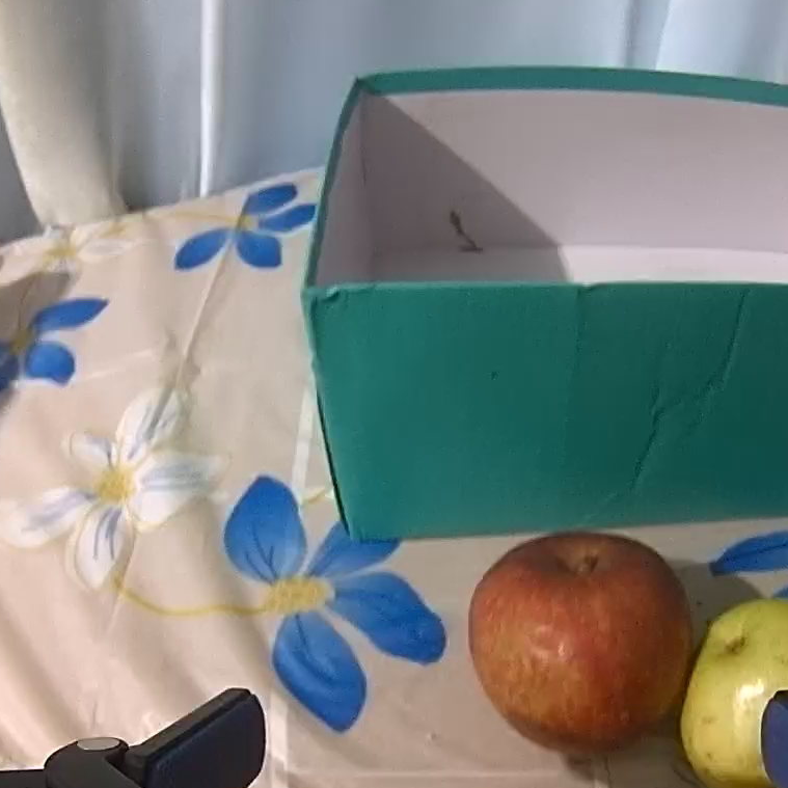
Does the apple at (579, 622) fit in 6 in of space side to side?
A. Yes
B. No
A
